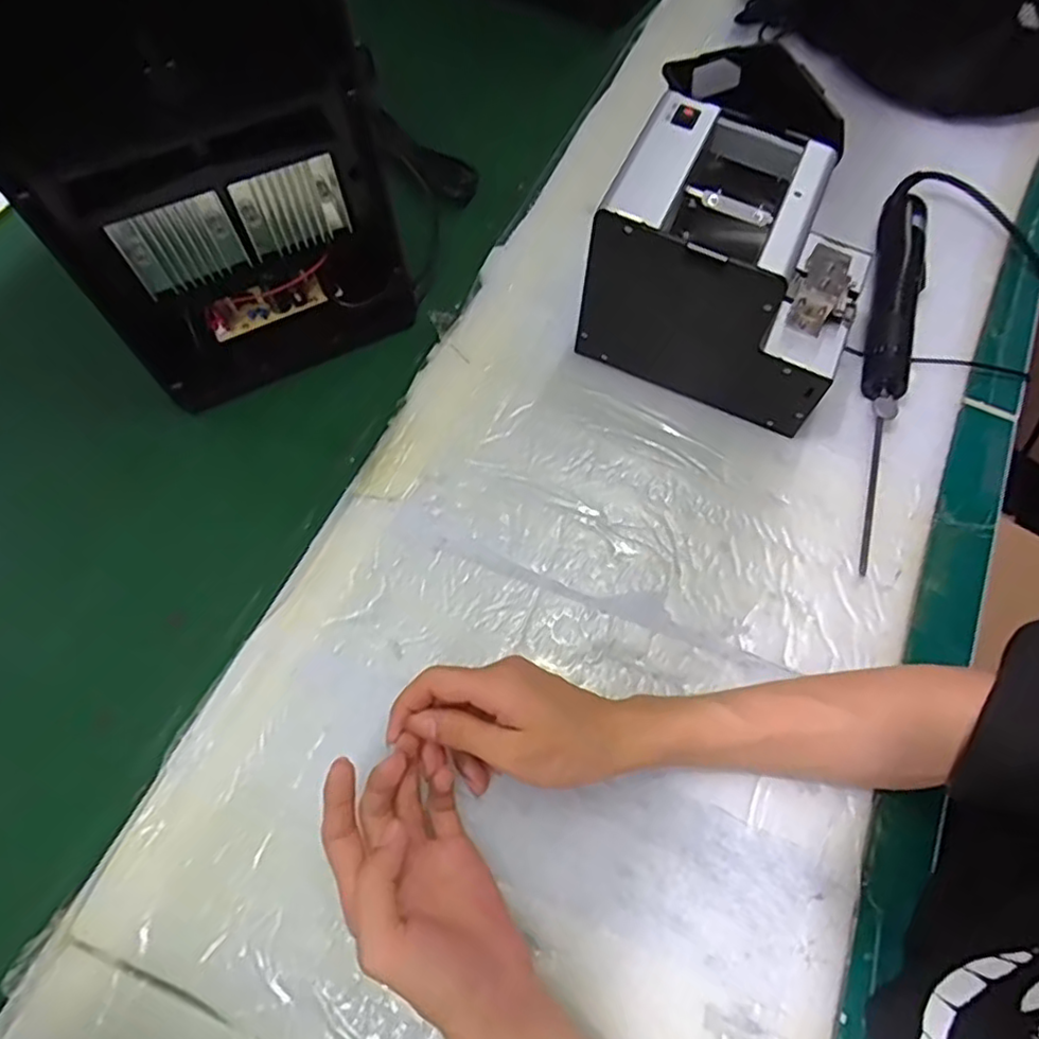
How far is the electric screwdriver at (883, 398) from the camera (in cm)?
54.2
